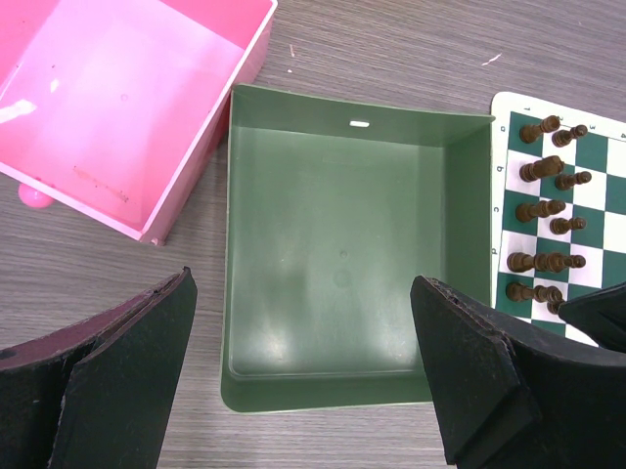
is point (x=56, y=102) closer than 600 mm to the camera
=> yes
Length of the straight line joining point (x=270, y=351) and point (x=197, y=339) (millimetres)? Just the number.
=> 53
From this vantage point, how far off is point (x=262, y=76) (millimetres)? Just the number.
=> 300
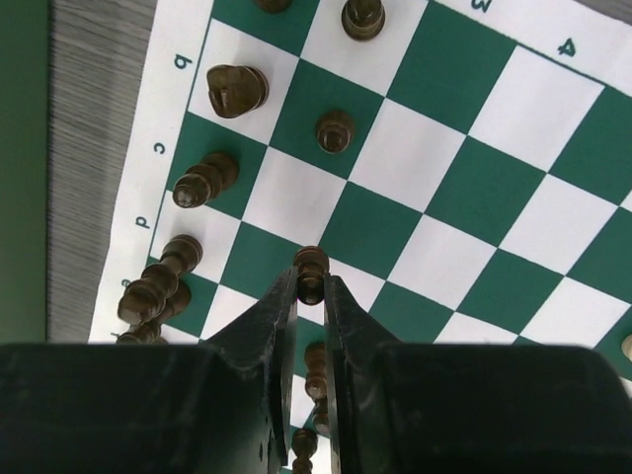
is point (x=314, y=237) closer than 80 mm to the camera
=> no
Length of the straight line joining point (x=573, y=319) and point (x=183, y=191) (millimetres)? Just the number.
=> 187
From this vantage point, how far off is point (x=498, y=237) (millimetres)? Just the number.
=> 171
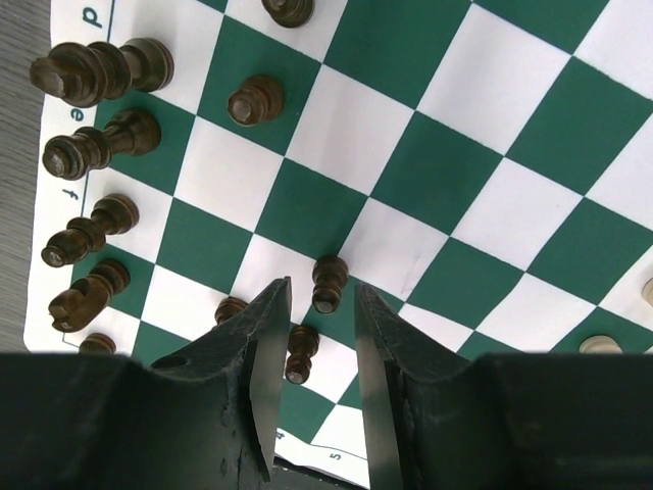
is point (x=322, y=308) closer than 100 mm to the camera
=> no
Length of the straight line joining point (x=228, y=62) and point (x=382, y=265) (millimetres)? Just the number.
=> 100
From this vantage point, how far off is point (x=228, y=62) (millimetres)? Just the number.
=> 142
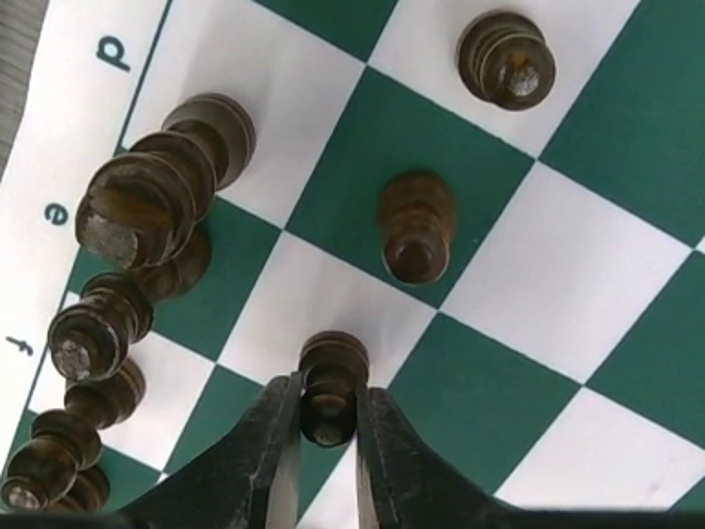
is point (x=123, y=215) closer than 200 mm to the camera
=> yes
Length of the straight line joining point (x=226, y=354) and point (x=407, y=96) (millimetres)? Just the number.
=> 69
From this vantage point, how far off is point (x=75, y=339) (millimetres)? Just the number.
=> 108
